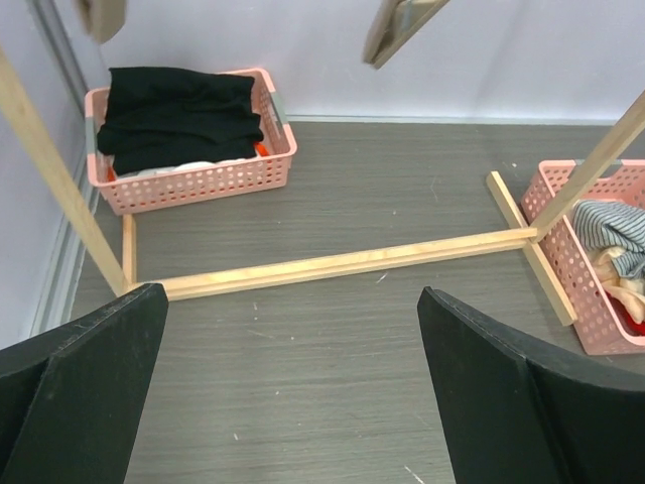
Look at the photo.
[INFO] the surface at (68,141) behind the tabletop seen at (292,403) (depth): 15.7 cm
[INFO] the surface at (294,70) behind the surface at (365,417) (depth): 21.9 cm
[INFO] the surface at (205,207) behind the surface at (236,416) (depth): 16.2 cm
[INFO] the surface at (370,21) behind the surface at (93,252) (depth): 25.0 cm
